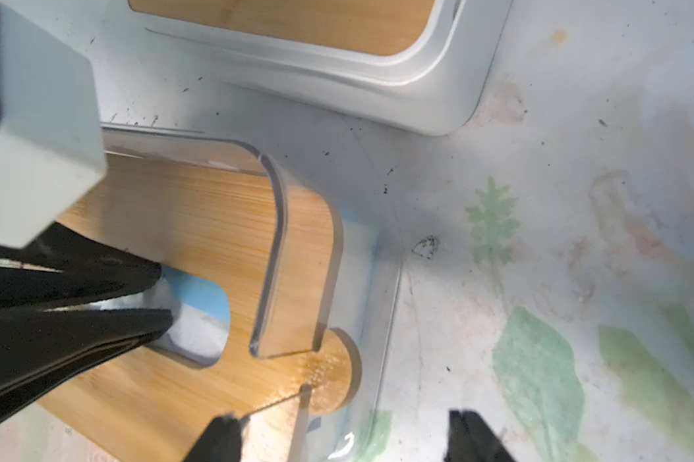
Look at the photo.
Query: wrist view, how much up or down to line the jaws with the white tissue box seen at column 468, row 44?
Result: About 5.3 centimetres up.
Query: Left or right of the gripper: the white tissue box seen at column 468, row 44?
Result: The white tissue box seen at column 468, row 44? right.
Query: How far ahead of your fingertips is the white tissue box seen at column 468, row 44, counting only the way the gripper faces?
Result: Approx. 11.7 centimetres.
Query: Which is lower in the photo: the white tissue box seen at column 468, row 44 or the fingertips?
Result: The fingertips are lower in the photo.
